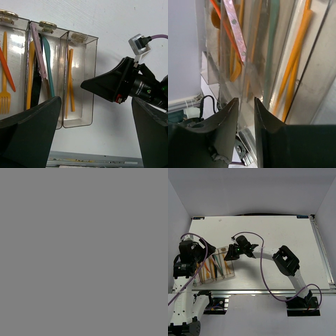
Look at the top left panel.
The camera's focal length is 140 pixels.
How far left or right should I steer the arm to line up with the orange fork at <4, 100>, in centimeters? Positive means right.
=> -20.8
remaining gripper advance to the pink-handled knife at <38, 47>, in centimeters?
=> 15.9
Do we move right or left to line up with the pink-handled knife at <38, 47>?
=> left
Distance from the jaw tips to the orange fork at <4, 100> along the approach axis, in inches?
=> 3.2
